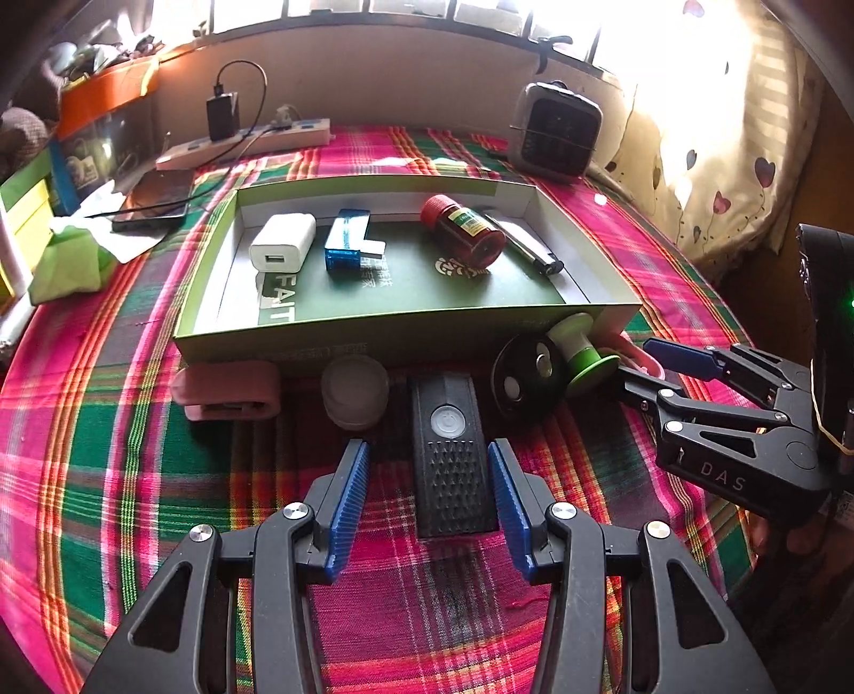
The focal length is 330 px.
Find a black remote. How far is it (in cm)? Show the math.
Pixel: (451, 454)
Edges: (413, 458), (487, 450)
Span in pixels = sqrt((487 - 413)^2 + (458 - 450)^2) = 74 px
Physical span: about 2.6 cm
Distance = focal length * physical span / span in pixels = 330 * 2.6 / 74 = 11.6 cm
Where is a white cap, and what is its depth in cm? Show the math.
Pixel: (354, 392)
Edges: (321, 393), (388, 393)
Span in pixels = 388 - 321 = 67 px
Physical span: about 2.7 cm
Distance = focal length * physical span / span in pixels = 330 * 2.7 / 67 = 13.3 cm
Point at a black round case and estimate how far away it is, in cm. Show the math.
Pixel: (526, 382)
Edges: (509, 341), (543, 407)
Span in pixels = sqrt((543 - 509)^2 + (407 - 341)^2) = 74 px
Physical span: about 3.3 cm
Distance = focal length * physical span / span in pixels = 330 * 3.3 / 74 = 14.7 cm
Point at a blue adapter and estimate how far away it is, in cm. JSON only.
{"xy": [347, 246], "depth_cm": 18.0}
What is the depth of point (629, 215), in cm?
37.3
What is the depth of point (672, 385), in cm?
12.5
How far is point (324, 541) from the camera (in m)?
0.07
